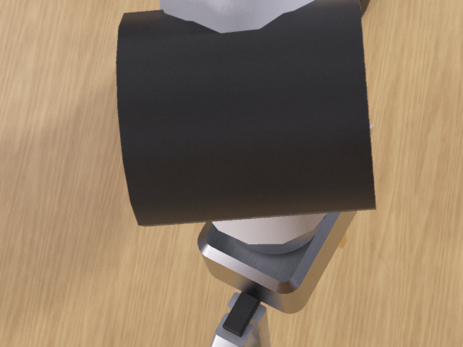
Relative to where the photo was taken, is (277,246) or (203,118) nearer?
(203,118)

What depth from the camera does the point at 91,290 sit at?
1.170m

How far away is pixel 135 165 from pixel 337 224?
6.69 inches

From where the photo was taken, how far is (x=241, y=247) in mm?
727

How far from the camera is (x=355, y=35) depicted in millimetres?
586

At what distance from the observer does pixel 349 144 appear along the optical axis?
582 mm

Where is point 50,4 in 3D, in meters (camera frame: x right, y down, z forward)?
(-0.132, -0.123, 1.232)

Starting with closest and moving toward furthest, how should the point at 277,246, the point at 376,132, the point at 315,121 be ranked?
the point at 315,121
the point at 277,246
the point at 376,132

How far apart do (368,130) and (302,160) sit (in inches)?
1.00

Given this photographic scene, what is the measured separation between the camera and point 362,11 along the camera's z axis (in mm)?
1194

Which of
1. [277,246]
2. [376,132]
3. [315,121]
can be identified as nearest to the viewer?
[315,121]

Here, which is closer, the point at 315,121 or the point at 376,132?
the point at 315,121

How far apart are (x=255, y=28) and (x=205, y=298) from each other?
584mm

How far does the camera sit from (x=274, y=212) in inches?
23.95

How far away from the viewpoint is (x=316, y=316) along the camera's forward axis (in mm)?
1149

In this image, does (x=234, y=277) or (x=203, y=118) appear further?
(x=234, y=277)

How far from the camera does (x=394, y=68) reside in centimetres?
119.1

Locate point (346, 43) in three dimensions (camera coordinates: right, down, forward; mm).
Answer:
(40, -45, 584)

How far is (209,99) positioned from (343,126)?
0.154 feet

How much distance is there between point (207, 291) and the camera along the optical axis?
1162 millimetres

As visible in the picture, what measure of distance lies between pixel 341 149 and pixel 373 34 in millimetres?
626

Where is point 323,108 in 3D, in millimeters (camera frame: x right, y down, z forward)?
(32, -23, 580)

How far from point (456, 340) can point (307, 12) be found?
1.895ft
